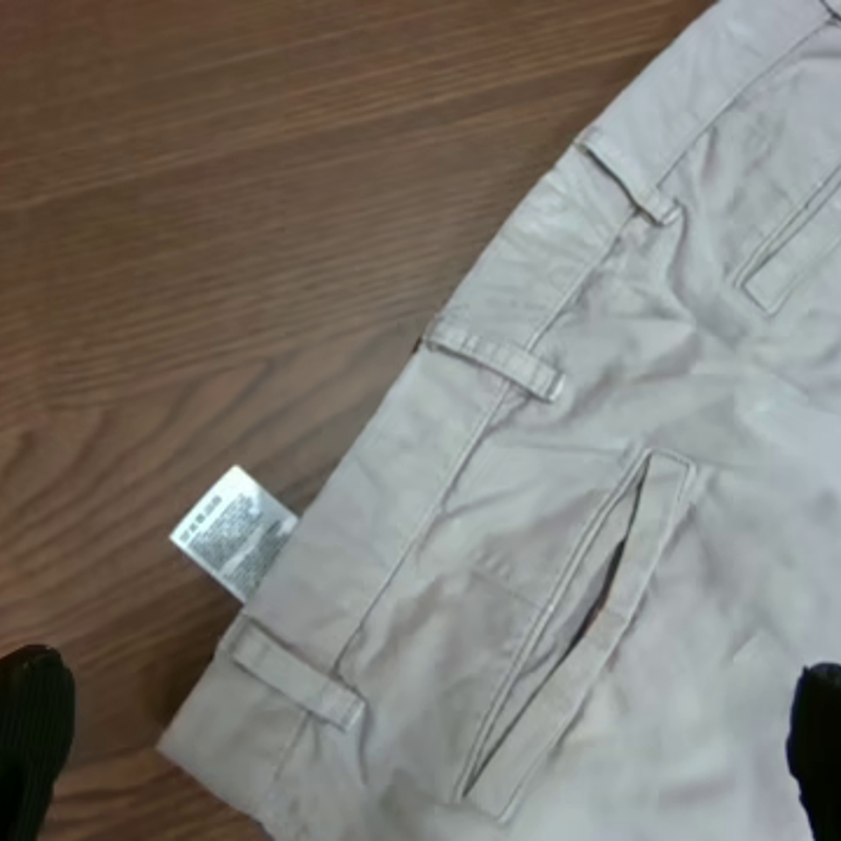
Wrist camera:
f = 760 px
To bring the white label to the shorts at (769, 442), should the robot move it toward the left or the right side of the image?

Right.

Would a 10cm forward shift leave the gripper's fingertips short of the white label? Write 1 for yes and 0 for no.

1

